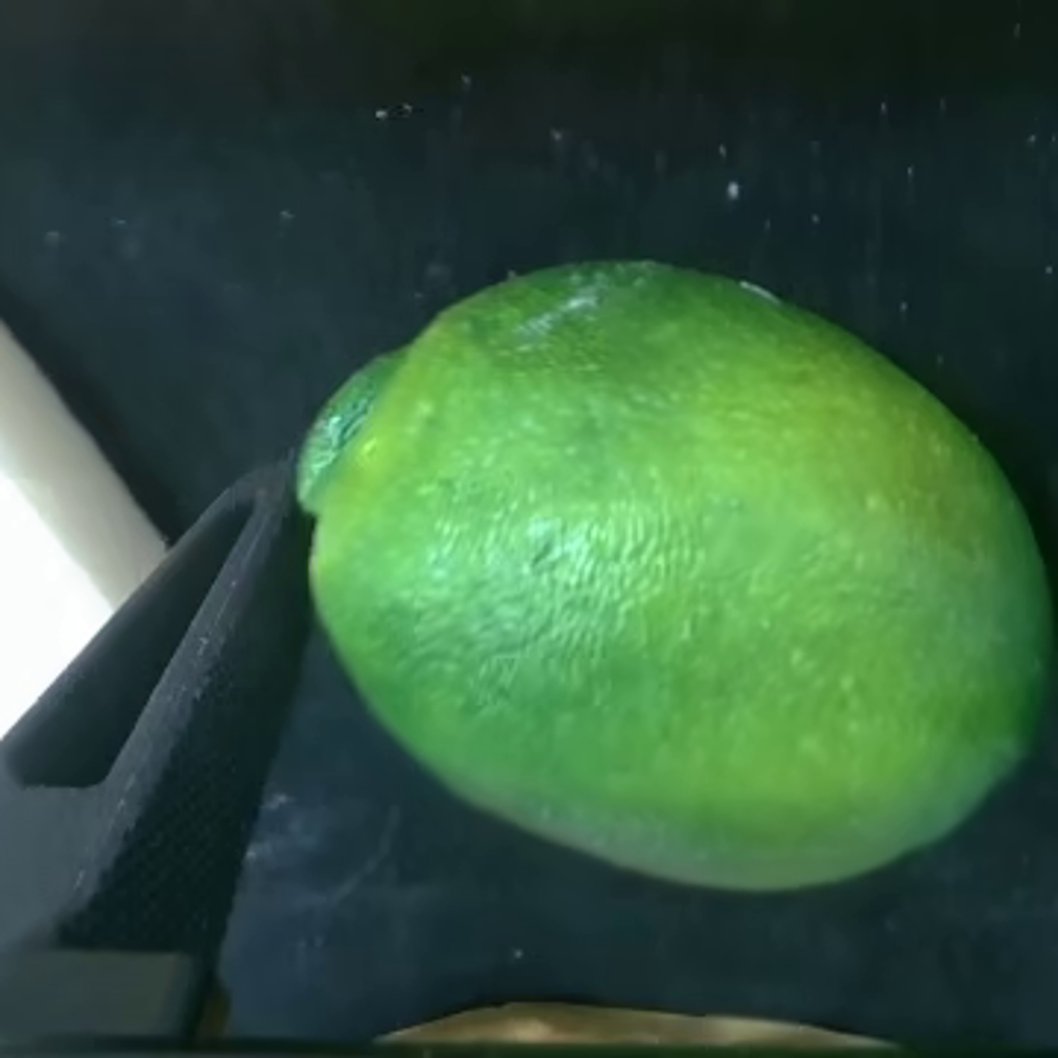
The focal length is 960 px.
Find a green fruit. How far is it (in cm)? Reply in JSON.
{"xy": [680, 589], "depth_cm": 8.2}
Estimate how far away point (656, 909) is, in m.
0.165
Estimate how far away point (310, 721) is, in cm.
15.7
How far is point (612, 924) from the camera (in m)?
0.167
